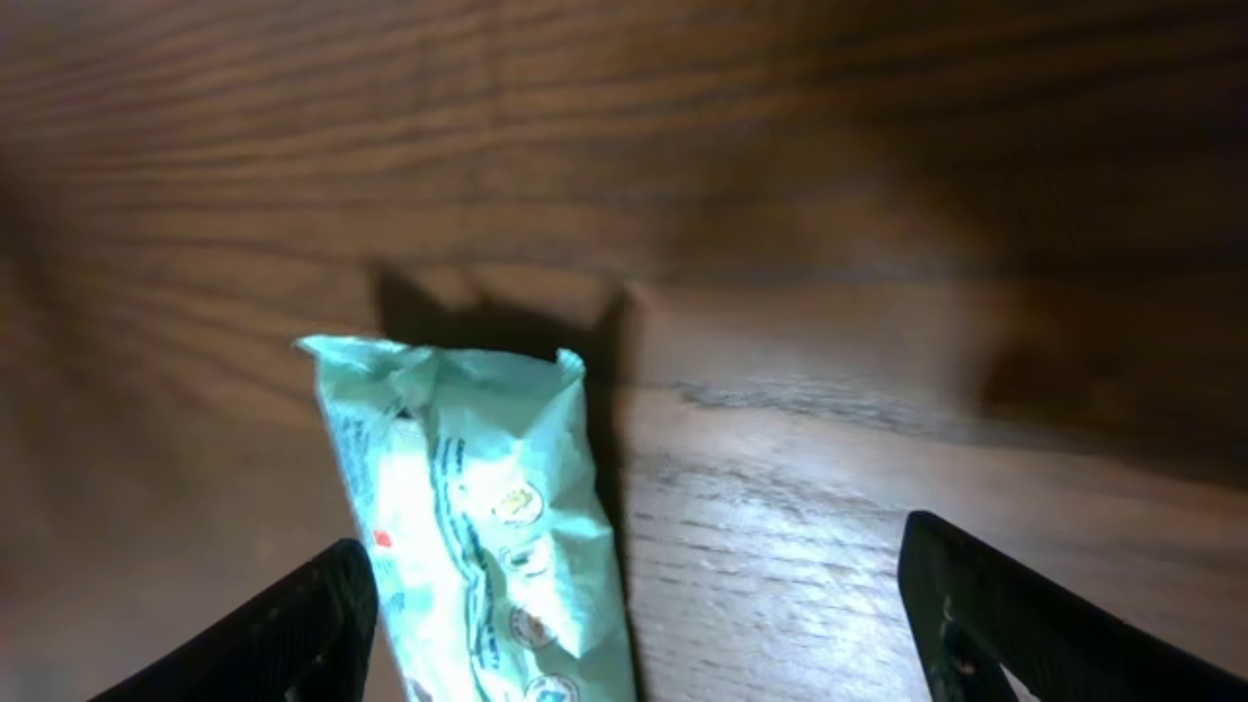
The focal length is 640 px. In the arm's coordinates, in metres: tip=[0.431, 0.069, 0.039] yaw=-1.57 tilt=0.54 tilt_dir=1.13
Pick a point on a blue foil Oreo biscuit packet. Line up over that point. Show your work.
Blue foil Oreo biscuit packet: pixel (457, 422)
Spot straight below the gripper: (727, 467)
Gap right in the image: about -0.051 m
Gap up in the image: about 0.010 m
Image right, in the arm's axes = (cos(yaw), sin(yaw)) = (cos(-1.57), sin(-1.57)) = (0.001, -1.000)
Image up, in the arm's axes = (-sin(yaw), cos(yaw)) = (1.000, 0.001)
Move = gap right * image right + gap up * image up = -0.051 * (0.001, -1.000) + 0.010 * (1.000, 0.001) = (0.010, 0.051) m
Goal = tip + move = (0.431, 0.069) + (0.010, 0.051) = (0.441, 0.120) m
Distance to move = sqrt(0.010^2 + 0.051^2) = 0.052 m
Lined up already (within 0.02 m)? 0.052 >= 0.02, so no
